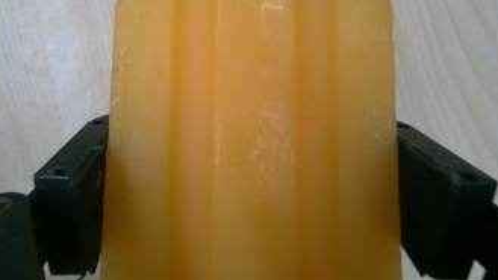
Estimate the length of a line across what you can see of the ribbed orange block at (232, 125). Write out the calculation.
True span ≈ 6.7 cm
Edge pixels: (109, 125), (395, 125)
Span in the image = 395 - 109 = 286 px
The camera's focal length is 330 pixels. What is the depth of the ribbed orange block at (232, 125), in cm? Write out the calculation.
Depth = focal length × true span / span in the image = 330 × 6.7 / 286 = 7.7 cm
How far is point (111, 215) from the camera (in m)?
0.07
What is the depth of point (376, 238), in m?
0.07
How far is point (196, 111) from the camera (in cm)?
7.5
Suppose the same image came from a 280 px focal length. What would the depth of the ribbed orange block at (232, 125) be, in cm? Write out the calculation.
Depth = focal length × true span / span in the image = 280 × 6.7 / 286 = 6.6 cm
